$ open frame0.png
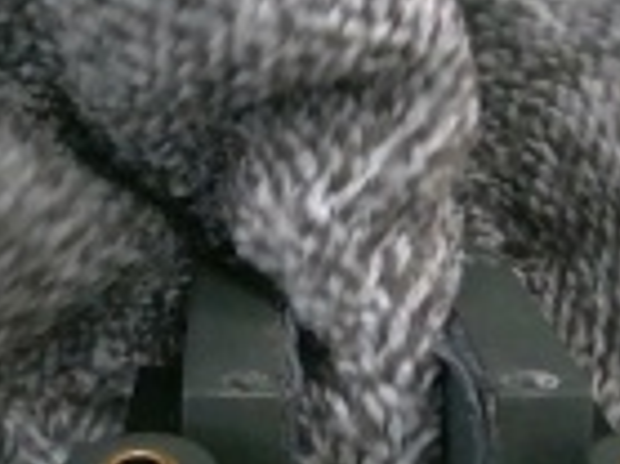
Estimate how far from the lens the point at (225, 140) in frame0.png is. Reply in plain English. Seen from the camera, the point at (225, 140) in frame0.png lies at a depth of 8.5 cm.
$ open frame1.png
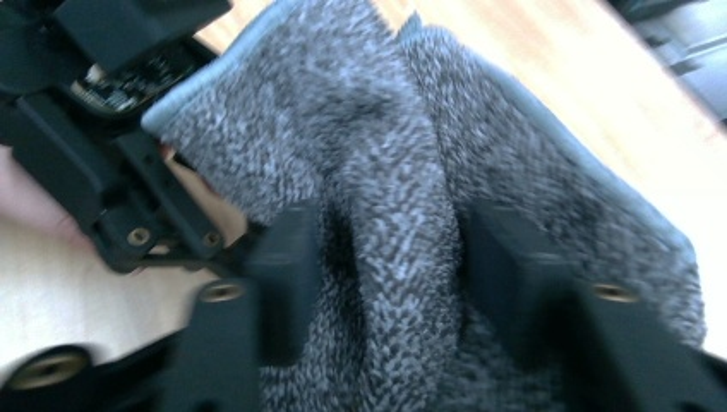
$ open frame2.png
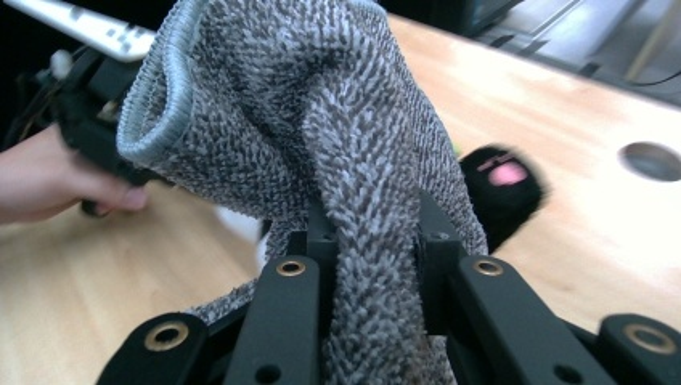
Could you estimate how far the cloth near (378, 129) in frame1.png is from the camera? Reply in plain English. The distance between the lens and the cloth near (378, 129) in frame1.png is 10.3 cm.
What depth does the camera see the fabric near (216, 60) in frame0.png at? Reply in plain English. Along the camera's viewing axis, the fabric near (216, 60) in frame0.png is 7.8 cm out.
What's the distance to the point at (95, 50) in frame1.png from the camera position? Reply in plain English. The camera depth at the point at (95, 50) in frame1.png is 10.7 cm.
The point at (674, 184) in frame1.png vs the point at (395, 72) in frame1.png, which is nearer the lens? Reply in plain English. Of the point at (674, 184) in frame1.png and the point at (395, 72) in frame1.png, the lower depth value goes to the point at (395, 72) in frame1.png.
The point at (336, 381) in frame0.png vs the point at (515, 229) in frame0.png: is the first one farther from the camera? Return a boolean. False
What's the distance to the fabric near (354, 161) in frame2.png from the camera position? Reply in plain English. The range from the camera to the fabric near (354, 161) in frame2.png is 8.0 cm.
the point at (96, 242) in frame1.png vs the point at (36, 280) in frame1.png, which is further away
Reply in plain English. Between the point at (96, 242) in frame1.png and the point at (36, 280) in frame1.png, the greater distance from the camera belongs to the point at (36, 280) in frame1.png.
